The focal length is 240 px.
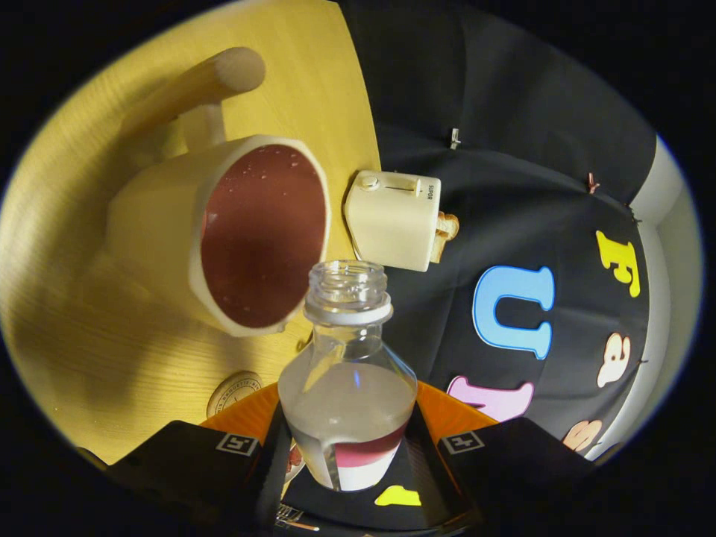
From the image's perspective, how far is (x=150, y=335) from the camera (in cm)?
11.5

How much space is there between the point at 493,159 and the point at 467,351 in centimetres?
86.1

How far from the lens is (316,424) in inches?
3.05

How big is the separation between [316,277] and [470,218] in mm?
807

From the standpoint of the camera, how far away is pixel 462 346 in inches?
23.70

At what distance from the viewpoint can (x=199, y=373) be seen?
159 millimetres

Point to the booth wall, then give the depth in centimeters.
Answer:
(509, 149), 76.4 centimeters

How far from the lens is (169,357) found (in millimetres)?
130

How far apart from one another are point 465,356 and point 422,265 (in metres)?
0.349

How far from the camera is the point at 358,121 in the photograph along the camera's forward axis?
1.432ft

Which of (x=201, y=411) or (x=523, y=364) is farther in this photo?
(x=523, y=364)

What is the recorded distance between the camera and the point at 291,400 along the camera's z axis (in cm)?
8.6

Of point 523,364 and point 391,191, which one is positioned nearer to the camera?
point 391,191

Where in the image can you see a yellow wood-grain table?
(92, 358)

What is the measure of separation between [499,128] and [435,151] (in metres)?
0.313

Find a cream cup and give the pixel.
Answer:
(218, 231)

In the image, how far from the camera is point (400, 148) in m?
0.923

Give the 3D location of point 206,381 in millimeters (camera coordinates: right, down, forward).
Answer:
(-136, 115, 165)

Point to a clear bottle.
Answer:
(346, 380)

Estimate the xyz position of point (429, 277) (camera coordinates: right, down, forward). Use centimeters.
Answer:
(21.1, 3.0, 70.1)

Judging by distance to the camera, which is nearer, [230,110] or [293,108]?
[230,110]

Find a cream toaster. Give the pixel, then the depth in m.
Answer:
(393, 220), 0.381 m
